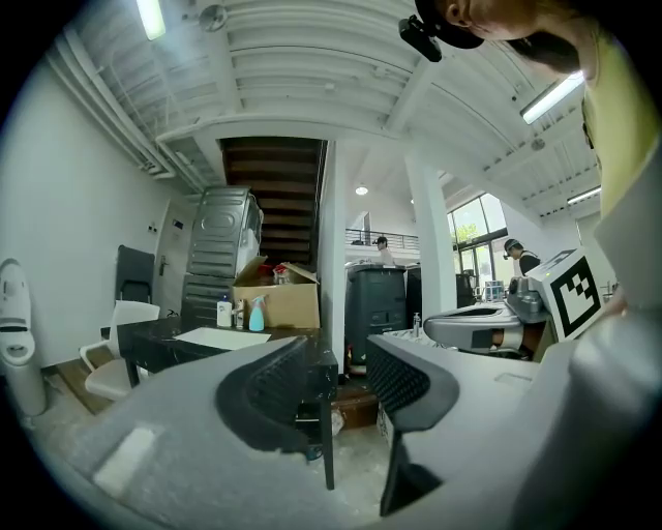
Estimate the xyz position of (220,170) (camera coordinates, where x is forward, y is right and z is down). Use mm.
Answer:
(1731, -1584, -1303)

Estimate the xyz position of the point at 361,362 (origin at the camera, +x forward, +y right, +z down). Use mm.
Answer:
(1251, 253, 901)

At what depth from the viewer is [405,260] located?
274.19 inches

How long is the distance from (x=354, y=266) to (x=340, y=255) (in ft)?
0.857

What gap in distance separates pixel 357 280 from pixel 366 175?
16.480ft

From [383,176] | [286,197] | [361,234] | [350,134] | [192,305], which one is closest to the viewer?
[192,305]

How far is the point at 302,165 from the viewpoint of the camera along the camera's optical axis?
1818 millimetres

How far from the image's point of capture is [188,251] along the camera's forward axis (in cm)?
107.3

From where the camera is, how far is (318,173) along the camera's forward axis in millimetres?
1845

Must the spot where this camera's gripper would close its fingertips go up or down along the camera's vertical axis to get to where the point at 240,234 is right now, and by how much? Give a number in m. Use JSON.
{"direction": "up", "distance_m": 0.293}

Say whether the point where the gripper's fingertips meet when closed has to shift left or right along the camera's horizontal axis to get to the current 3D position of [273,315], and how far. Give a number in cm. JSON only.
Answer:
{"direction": "left", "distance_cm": 37.8}

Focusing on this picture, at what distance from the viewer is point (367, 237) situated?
6.693m

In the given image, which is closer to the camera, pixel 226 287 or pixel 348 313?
pixel 226 287

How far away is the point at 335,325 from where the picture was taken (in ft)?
3.845

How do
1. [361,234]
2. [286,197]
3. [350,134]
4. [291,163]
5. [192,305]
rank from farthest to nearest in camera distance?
1. [361,234]
2. [286,197]
3. [291,163]
4. [350,134]
5. [192,305]

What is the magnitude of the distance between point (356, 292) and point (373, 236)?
228.14 inches

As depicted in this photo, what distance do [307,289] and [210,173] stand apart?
2.619m

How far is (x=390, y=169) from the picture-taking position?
469.5 cm

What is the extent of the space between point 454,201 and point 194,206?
8.708 meters

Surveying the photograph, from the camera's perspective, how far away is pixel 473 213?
16.215ft

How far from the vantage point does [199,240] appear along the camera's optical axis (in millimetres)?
1103

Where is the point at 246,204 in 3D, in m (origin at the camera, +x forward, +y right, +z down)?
(1.256, -0.780, -0.525)

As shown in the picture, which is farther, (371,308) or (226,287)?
(371,308)

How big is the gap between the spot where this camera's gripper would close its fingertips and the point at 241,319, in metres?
0.963

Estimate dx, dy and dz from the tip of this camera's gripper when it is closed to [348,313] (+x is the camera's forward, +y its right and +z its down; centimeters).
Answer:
(139.3, 13.8, 44.9)

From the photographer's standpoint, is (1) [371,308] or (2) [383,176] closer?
(1) [371,308]

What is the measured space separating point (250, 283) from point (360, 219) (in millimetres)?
6424
